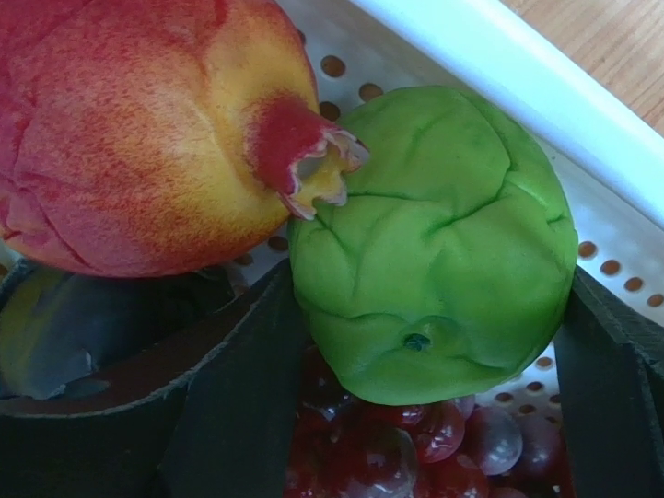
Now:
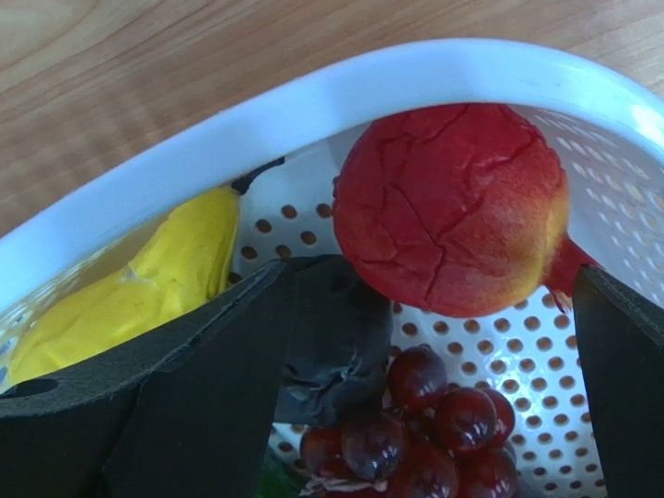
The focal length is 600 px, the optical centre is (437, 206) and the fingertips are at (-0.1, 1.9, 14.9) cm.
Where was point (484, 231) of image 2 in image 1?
[64, 143]
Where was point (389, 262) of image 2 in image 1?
[11, 233]
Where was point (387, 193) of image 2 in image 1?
out of view
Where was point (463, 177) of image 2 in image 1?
[0, 68]
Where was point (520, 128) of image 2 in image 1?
out of view
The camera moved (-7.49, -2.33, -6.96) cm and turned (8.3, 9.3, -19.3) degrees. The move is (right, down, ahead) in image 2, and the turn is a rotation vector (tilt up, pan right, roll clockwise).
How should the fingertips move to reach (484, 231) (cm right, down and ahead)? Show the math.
Same point in image 1: (64, 143)
Lens distortion: small
Corrected for the turn = (64, 143) rotated by (-8.3, -9.3, 19.3) degrees = (-42, 78)
Parallax in x = -42 - 484 = -526 px
Pixels from centre = -42 - 437 = -479 px
Depth = (focal length × move right - pixels from centre × move ahead) / parallax = (600 × (-7.49) - (-479) × (-6.96)) / (-526) = (-4494 - 3333.84) / (-526) = -7827.84 / (-526) = 14.9 cm
Right of the camera = (x - centre x) × depth / focal length = (484 - 437) × 14.9 / 600 = 1.2 cm
Down from the camera = (y - centre y) × depth / focal length = (231 - 206) × 14.9 / 600 = 0.6 cm
Offset = (right, down, depth) - fingertips = (1.2, 0.6, 14.9) - (-0.1, 1.9, 14.9) = (1.3, -1.3, 0.0) cm
Between the fingers? maybe
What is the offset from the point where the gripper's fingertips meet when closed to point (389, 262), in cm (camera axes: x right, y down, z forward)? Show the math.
Same point in image 1: (11, 233)
Lens distortion: small
Corrected for the turn = (11, 233) rotated by (-8.3, -9.3, 19.3) degrees = (-152, 148)
Parallax in x = -152 - 389 = -541 px
Pixels from centre = -152 - 437 = -589 px
Depth = (focal length × move right - pixels from centre × move ahead) / parallax = (600 × (-7.49) - (-589) × (-6.96)) / (-541) = (-4494 - 4099.44) / (-541) = -8593.44 / (-541) = 15.9 cm
Right of the camera = (x - centre x) × depth / focal length = (389 - 437) × 15.9 / 600 = -1.3 cm
Down from the camera = (y - centre y) × depth / focal length = (262 - 206) × 15.9 / 600 = 1.5 cm
Offset = (right, down, depth) - fingertips = (-1.3, 1.5, 15.9) - (-0.1, 1.9, 14.9) = (-1.2, -0.4, 1.0) cm
Between the fingers? maybe
